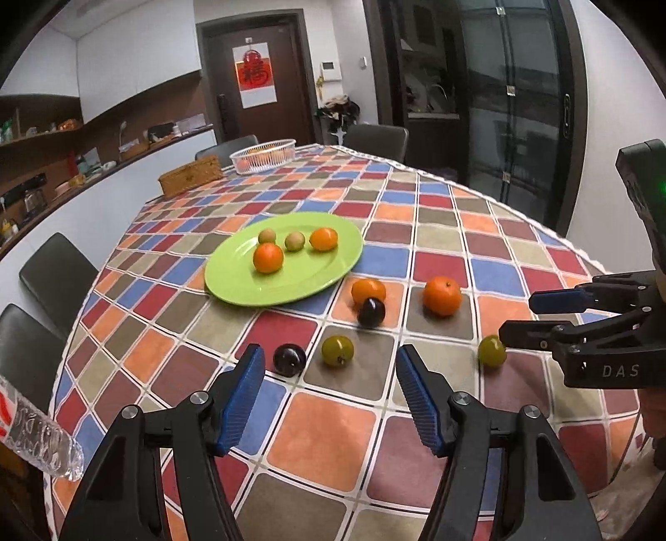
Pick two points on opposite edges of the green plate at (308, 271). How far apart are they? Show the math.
Real size ≈ 21.3 cm
Edges: (205, 281), (361, 236)
Apparent size = sqrt((361 - 205)^2 + (281 - 236)^2) = 162 px
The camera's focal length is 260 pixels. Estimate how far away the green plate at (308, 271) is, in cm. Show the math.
Depth = focal length * real size / apparent size = 260 * 21.3 / 162 = 34.2 cm
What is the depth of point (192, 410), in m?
0.067
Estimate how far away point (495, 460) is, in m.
0.121
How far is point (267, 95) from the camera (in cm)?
187.0
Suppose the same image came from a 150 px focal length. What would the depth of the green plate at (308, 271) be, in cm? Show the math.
Depth = focal length * real size / apparent size = 150 * 21.3 / 162 = 19.7 cm
